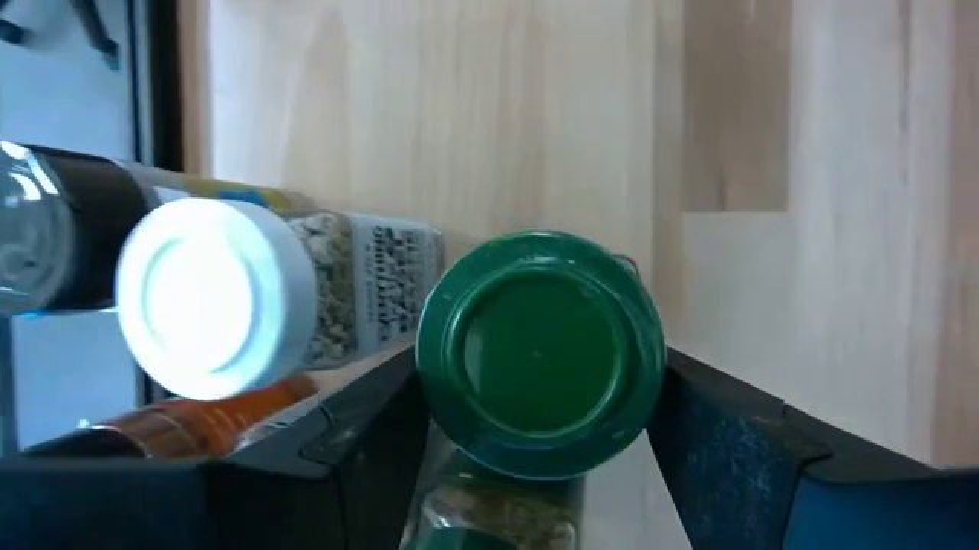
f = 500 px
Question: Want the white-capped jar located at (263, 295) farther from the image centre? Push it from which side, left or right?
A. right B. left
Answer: A

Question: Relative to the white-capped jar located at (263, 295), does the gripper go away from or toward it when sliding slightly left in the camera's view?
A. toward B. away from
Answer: A

